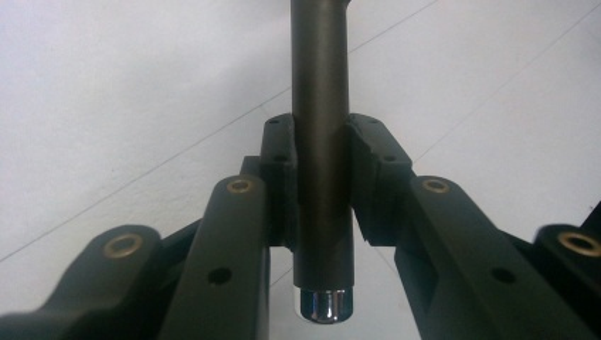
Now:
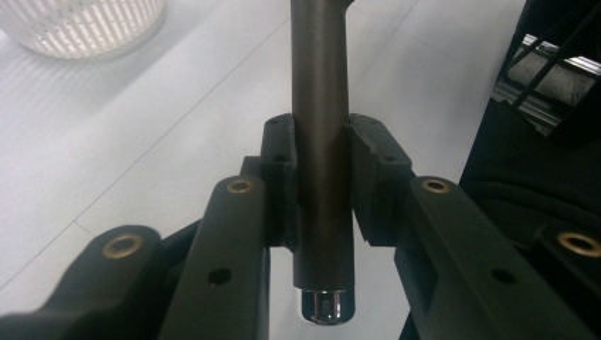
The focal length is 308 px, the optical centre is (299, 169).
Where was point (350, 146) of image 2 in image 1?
on the gripper
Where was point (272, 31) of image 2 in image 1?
out of view
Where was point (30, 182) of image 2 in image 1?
[224, 60]
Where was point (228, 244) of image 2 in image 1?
on the gripper
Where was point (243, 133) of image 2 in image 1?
[412, 78]
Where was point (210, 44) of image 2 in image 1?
out of view
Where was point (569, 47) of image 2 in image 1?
out of view
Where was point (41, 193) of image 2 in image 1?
[233, 73]
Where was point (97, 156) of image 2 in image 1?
[281, 56]
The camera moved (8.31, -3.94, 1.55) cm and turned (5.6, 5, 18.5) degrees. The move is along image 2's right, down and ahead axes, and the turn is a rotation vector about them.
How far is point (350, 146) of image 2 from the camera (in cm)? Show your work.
Same point in image 1: it moves with the camera, so can't triangulate
Depth by eye ≈ 10.6 cm
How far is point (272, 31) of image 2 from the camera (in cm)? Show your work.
Same point in image 1: out of view, so can't triangulate
Depth by eye ≈ 27.9 cm
